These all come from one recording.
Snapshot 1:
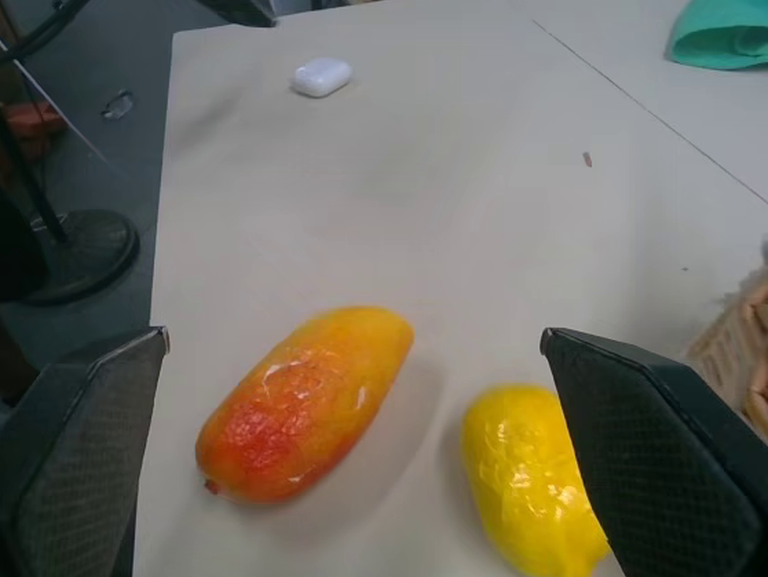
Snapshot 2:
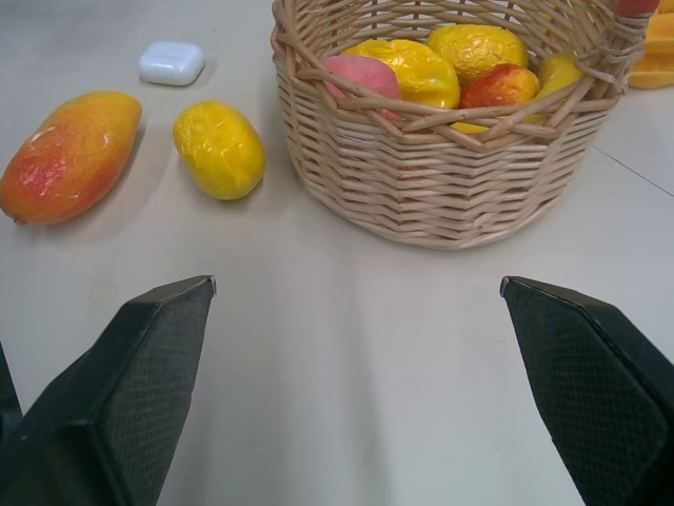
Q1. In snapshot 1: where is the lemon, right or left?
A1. right

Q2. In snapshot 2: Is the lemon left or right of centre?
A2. left

